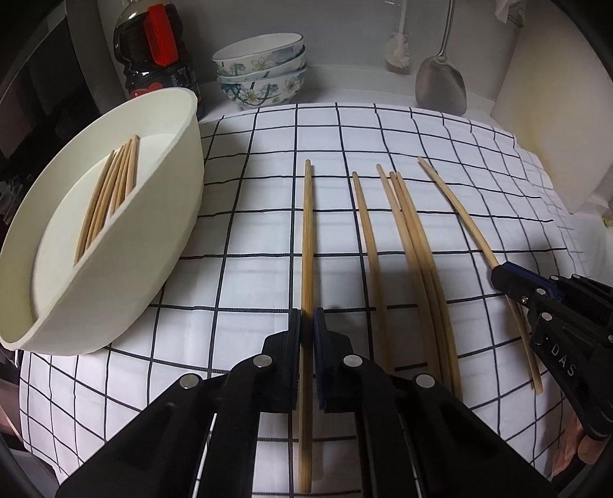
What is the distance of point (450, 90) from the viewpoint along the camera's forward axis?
226 millimetres

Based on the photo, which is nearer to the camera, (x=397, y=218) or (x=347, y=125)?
(x=397, y=218)

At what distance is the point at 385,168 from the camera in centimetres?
20.0

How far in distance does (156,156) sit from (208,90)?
0.184 metres

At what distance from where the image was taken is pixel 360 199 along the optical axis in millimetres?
178

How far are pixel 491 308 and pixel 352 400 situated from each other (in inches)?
5.51

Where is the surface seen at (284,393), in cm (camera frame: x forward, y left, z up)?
(6.5, 0.7, -4.3)

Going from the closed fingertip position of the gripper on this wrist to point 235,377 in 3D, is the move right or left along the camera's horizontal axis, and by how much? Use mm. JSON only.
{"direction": "left", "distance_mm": 23}

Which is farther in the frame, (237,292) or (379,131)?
(379,131)

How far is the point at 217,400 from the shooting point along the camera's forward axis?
6.3cm

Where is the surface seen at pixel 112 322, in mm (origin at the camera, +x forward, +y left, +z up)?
(99, 115, -39)

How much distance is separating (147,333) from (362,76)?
43.1 centimetres

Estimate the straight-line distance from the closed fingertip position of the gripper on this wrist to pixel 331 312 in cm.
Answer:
1.7

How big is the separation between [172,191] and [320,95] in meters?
0.293

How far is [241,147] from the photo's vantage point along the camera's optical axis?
21.8 centimetres

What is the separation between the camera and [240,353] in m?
0.125

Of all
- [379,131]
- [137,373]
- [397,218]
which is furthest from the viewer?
[379,131]

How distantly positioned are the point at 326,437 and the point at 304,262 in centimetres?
10.7

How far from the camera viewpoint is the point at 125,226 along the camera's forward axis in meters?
0.083

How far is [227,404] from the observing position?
54 mm

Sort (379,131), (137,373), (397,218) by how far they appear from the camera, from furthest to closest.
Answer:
(379,131)
(397,218)
(137,373)

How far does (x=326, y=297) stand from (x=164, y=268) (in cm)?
10.4

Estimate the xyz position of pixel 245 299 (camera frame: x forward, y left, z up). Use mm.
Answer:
(142, 38, -27)

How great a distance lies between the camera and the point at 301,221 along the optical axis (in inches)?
6.73

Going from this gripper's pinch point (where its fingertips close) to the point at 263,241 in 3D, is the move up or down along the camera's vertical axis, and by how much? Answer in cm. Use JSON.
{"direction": "up", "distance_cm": 4.6}

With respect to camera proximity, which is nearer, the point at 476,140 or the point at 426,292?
the point at 426,292

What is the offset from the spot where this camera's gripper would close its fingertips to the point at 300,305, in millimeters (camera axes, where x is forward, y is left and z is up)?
(9, 4, 5)
